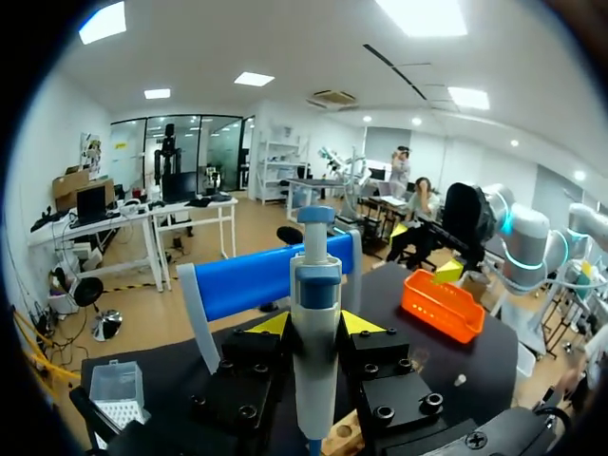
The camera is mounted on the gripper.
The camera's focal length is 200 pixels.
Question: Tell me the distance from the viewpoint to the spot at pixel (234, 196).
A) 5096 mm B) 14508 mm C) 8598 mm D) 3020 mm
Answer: A

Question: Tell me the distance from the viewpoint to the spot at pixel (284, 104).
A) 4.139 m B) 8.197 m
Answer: A

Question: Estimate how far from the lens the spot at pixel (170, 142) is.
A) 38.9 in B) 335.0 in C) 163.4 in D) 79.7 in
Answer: D

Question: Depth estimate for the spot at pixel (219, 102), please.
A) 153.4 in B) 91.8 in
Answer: A

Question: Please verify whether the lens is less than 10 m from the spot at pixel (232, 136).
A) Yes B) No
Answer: A

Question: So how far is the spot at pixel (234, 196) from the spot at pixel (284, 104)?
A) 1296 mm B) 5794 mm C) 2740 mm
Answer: C

